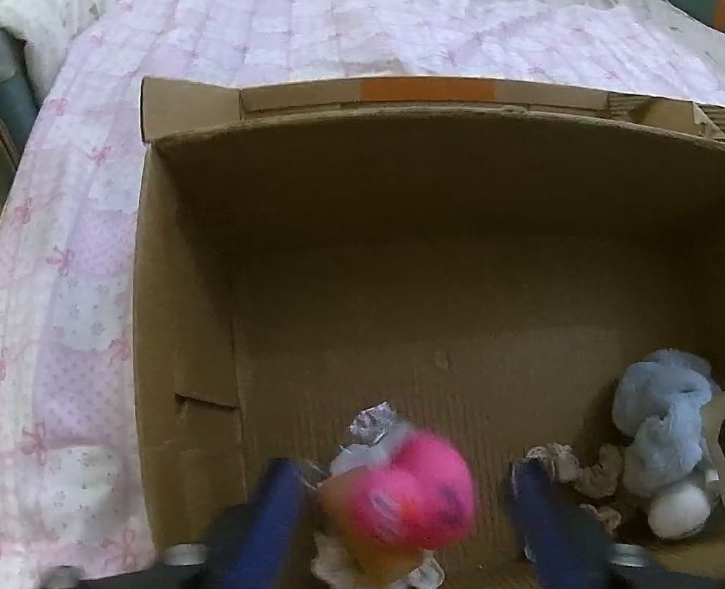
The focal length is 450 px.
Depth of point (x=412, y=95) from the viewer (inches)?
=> Approx. 11.8 inches.
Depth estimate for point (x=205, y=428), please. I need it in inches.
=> Approx. 6.3 inches.
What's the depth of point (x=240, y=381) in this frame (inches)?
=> Approx. 8.4 inches.
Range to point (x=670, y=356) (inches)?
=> Approx. 7.6 inches.
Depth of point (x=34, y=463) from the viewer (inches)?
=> Approx. 7.9 inches.
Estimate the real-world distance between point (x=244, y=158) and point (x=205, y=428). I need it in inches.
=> Approx. 3.9 inches.
